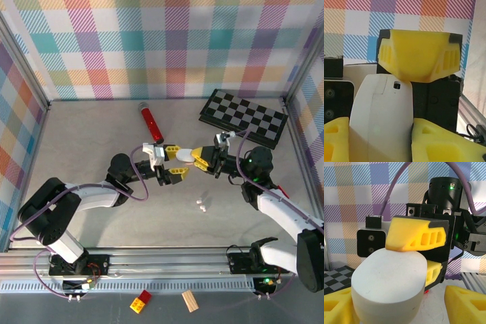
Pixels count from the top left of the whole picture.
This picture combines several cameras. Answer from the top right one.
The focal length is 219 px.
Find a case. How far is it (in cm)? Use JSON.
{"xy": [381, 132], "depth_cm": 8.0}
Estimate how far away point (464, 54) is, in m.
0.78
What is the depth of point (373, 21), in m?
0.77
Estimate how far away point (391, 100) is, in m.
0.09
